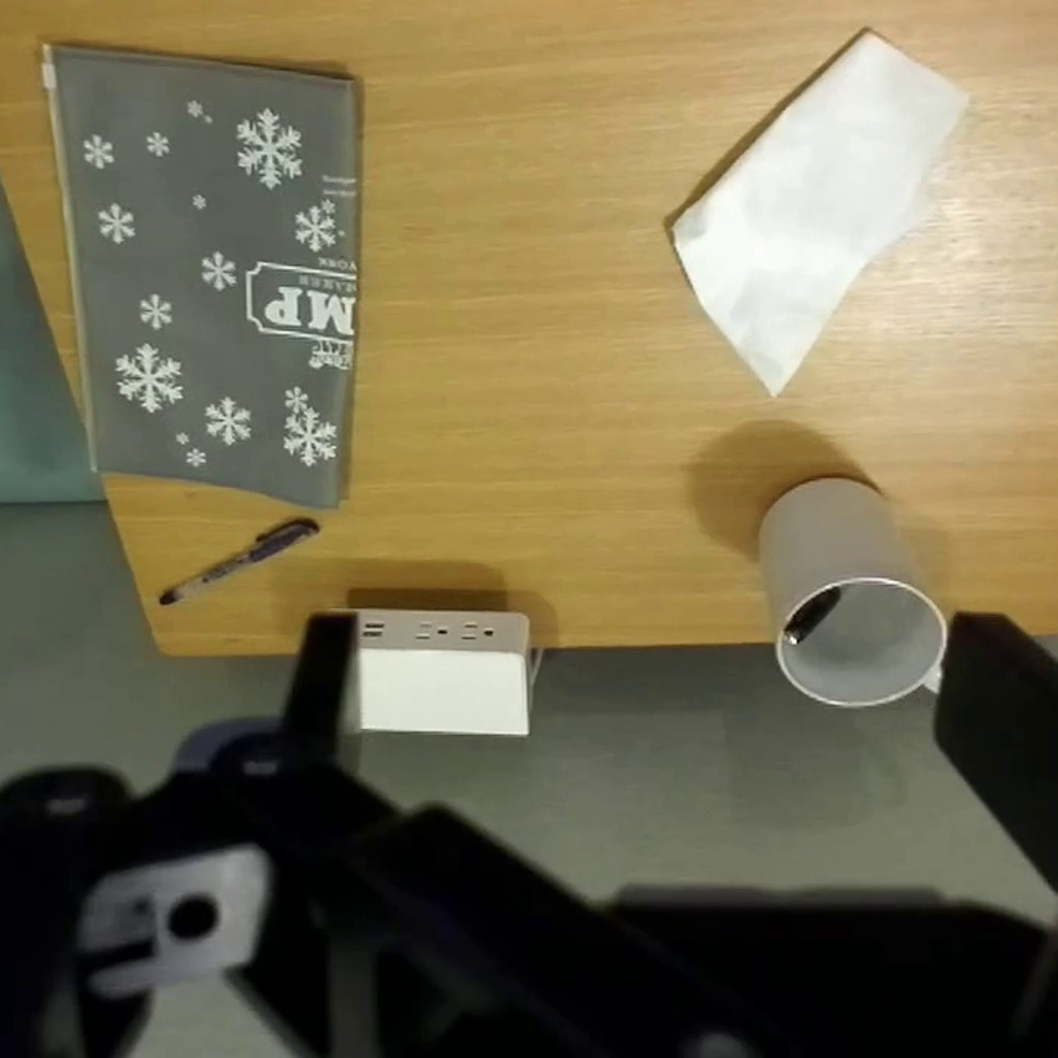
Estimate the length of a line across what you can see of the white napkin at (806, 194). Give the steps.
True span ≈ 9.7 cm
Endpoints: (749, 148), (879, 253)
Span in the image = √((879 − 749)² + (253 − 148)²) = 167 px
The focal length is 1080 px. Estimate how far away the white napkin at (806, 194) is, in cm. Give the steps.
Depth = focal length × true span / span in the image = 1080 × 9.7 / 167 = 62.7 cm
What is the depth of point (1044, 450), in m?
0.666
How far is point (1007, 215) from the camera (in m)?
0.589
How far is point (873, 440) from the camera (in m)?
0.673
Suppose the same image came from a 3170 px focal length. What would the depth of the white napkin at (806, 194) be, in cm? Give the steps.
Depth = focal length × true span / span in the image = 3170 × 9.7 / 167 = 184.1 cm
